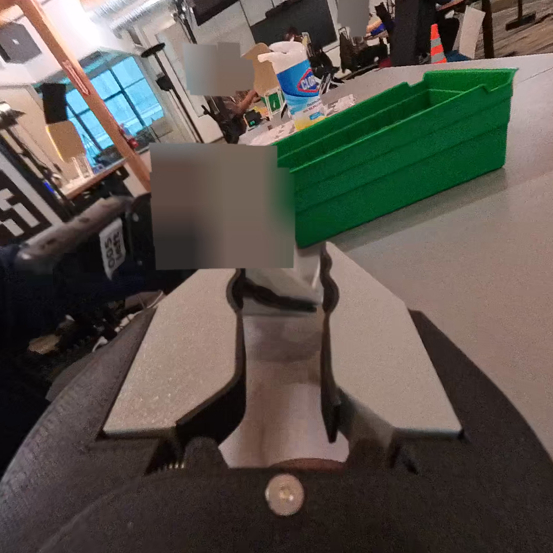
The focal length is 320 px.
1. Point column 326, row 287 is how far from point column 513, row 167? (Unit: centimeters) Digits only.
38.7
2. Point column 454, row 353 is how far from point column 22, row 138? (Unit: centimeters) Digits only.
547.0
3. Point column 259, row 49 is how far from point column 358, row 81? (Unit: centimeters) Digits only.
49.8
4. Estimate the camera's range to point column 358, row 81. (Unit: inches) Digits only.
57.8
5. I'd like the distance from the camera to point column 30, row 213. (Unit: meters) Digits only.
0.772
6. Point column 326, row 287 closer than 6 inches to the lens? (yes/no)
yes
